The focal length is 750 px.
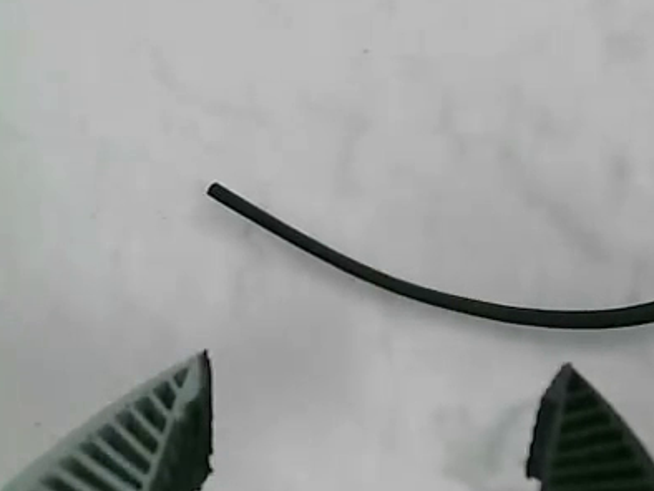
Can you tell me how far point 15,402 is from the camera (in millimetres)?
183

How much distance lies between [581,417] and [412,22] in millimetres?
121

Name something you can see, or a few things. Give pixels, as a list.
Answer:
- thin cord (457, 301)

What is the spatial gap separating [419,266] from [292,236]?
0.103 feet

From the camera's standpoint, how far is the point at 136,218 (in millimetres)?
192

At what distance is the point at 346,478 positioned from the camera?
0.569 ft

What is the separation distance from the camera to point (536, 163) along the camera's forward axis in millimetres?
187

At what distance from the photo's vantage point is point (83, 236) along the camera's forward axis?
0.630 ft

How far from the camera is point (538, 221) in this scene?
7.24 inches

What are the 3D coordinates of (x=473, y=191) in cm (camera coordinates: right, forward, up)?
(3.6, 18.7, 1.3)

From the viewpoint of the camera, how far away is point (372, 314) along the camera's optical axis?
18.2cm

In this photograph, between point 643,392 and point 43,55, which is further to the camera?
point 43,55

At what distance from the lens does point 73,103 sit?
0.20 meters

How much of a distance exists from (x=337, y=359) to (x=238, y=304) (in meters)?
0.03

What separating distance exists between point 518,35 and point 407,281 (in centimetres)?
6.9

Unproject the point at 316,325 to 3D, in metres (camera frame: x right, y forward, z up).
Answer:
(-0.003, 0.182, -0.020)
